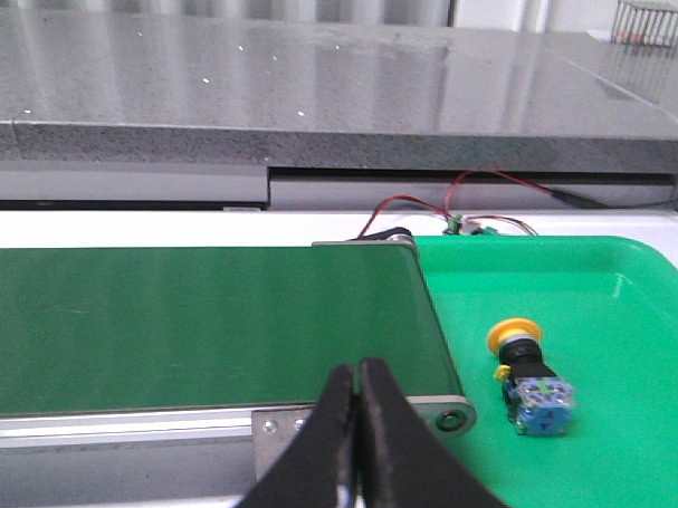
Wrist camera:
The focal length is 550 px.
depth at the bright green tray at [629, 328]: 17.4 in
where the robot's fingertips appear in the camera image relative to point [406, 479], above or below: above
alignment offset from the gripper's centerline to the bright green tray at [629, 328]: right by 8.4 in and down by 5.5 in
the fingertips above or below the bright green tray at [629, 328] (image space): below
